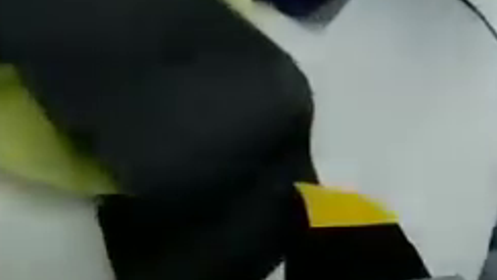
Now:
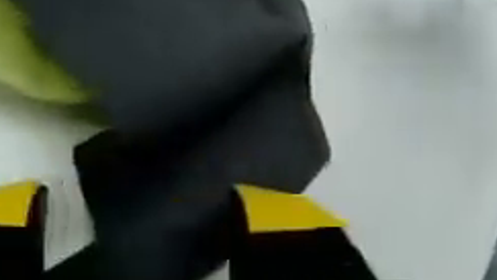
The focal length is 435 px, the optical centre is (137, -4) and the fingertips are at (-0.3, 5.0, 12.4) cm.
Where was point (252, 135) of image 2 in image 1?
[257, 202]
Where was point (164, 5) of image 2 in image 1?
[175, 84]
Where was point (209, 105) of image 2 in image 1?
[219, 175]
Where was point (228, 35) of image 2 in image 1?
[235, 108]
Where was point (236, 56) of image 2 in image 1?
[243, 127]
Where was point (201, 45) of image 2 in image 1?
[211, 118]
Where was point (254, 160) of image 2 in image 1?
[259, 222]
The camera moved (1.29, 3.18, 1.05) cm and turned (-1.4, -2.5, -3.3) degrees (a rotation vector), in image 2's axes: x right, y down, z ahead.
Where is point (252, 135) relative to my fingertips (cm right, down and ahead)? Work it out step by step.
In image 1: (257, 202)
Lens distortion: too large to triangulate
Depth by eye ≈ 15.0 cm
Right of the camera ≈ 4.2 cm
Down from the camera ≈ 5.1 cm
Offset = (right, down, depth) - fingertips = (4.2, 5.1, 15.0) - (-0.3, 5.0, 12.4) = (4.5, 0.1, 2.6) cm
Is that point where the fingertips would close? no
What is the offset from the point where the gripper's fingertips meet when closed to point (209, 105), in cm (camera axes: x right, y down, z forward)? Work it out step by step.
In image 1: (219, 175)
Lens distortion: too large to triangulate
Depth by eye ≈ 13.7 cm
Right of the camera = (x - centre x) × depth / focal length = (209 - 137) × 13.7 / 435 = 2.3 cm
Down from the camera = (y - centre y) × depth / focal length = (105 - (-4)) × 13.7 / 435 = 3.4 cm
Offset = (right, down, depth) - fingertips = (2.3, 3.4, 13.7) - (-0.3, 5.0, 12.4) = (2.6, -1.6, 1.3) cm
Is that point where the fingertips would close? maybe
